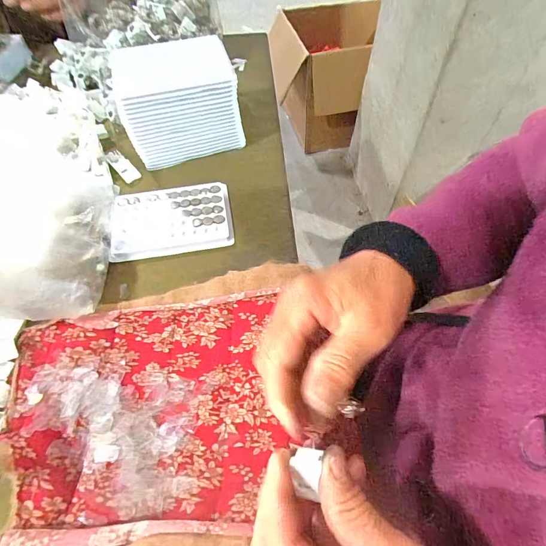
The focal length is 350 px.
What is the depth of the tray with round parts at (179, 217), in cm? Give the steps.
Endpoints: (110, 233), (231, 216)
Real span ≈ 13.5 cm
Span in the image = √((231 − 110)² + (233 − 216)²) = 122 px
Distance from the camera = focal length × real span / span in the image = 350 × 13.5 / 122 = 38.7 cm
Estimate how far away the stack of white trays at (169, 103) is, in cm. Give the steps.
Endpoints: (169, 41), (187, 161)
Real span ≈ 14.5 cm
Span in the image = √((187 − 169)² + (161 − 41)²) = 121 px
Distance from the camera = focal length × real span / span in the image = 350 × 14.5 / 121 = 41.9 cm
